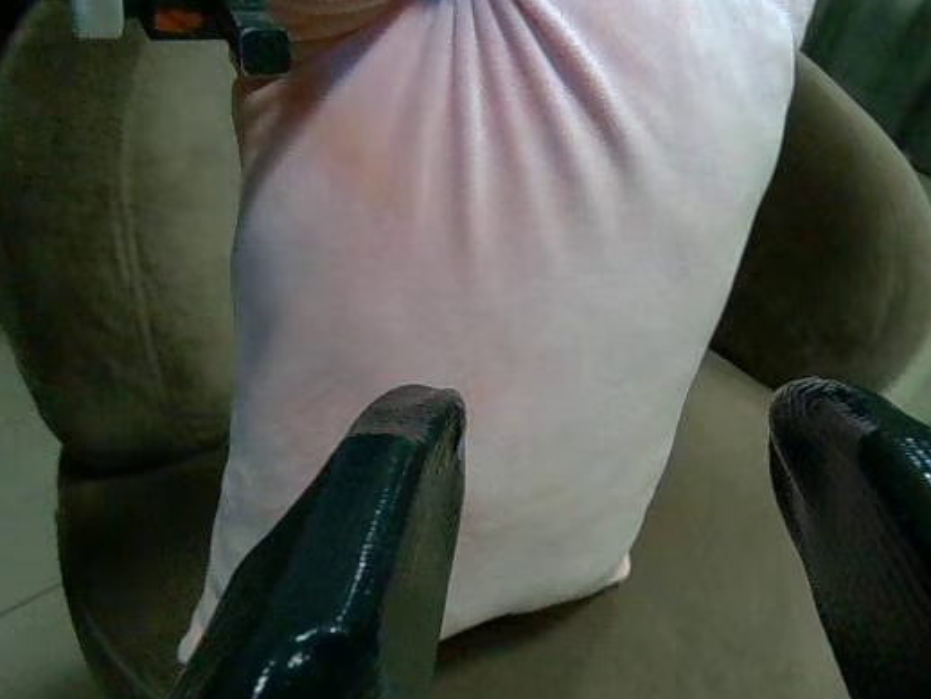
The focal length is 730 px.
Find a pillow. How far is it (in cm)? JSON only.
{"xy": [509, 257], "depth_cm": 29.0}
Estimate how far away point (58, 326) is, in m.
0.46
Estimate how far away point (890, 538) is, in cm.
7.0
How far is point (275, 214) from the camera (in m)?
0.28
